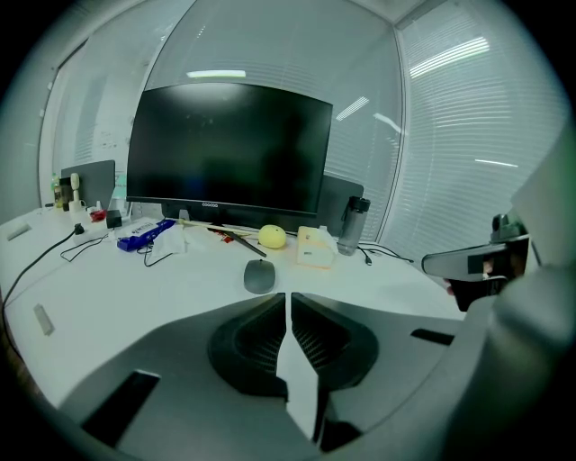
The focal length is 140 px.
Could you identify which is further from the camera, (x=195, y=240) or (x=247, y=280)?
(x=195, y=240)

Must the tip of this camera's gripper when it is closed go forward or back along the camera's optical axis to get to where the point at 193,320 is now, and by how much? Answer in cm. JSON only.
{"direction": "back", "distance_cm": 6.0}

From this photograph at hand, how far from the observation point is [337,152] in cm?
50.2

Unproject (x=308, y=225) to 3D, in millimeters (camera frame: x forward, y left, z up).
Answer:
(524, -79, 15)

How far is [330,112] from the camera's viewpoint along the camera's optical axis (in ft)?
1.050

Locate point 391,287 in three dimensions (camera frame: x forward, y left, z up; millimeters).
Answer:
(295, -277, -156)

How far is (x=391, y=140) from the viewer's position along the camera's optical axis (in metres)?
0.517

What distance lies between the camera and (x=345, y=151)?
0.505 meters

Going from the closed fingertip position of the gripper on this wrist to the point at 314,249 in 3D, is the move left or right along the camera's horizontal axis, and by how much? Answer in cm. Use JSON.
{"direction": "right", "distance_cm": 5.8}

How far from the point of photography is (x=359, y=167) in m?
0.538

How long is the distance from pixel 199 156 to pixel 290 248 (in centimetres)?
37.0

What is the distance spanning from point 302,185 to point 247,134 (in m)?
0.202

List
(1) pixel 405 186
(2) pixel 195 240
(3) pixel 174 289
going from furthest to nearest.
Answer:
(1) pixel 405 186 > (2) pixel 195 240 > (3) pixel 174 289

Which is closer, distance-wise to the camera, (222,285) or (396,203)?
(222,285)

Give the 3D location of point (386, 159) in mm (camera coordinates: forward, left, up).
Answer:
(546, -490, 347)

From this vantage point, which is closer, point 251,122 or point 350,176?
point 251,122

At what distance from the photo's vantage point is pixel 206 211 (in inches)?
17.32

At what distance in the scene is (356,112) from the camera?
1.489 ft

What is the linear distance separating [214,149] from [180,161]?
10.1 centimetres

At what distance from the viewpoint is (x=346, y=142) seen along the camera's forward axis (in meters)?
0.494

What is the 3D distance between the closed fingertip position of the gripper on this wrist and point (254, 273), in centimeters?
14.6

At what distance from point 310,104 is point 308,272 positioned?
18.08 inches

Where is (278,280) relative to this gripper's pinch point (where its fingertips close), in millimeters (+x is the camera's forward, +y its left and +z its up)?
(166, 28, -55)

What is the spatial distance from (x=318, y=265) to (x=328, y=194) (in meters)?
0.281

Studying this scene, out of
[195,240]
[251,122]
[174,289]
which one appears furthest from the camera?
[195,240]

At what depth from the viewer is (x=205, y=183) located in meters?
0.317

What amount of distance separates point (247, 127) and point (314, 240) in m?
0.340
